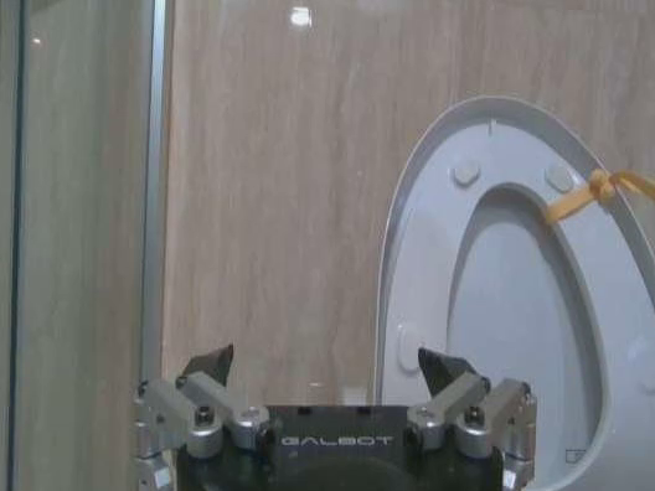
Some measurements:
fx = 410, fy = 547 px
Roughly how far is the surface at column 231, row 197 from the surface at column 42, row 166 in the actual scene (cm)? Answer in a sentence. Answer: The actual distance between the surface at column 231, row 197 and the surface at column 42, row 166 is close to 35.0 centimetres.
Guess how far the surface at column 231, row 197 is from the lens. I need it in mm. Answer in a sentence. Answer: The distance from the camera to the surface at column 231, row 197 is 817 millimetres.
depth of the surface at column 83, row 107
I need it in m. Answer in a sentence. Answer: In this image, the depth of the surface at column 83, row 107 is roughly 0.743 metres.
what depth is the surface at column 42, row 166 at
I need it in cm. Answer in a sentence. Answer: The distance from the camera to the surface at column 42, row 166 is 72.7 centimetres.
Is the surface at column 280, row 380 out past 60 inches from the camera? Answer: No
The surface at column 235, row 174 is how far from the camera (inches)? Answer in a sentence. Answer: The camera is separated from the surface at column 235, row 174 by 32.1 inches.
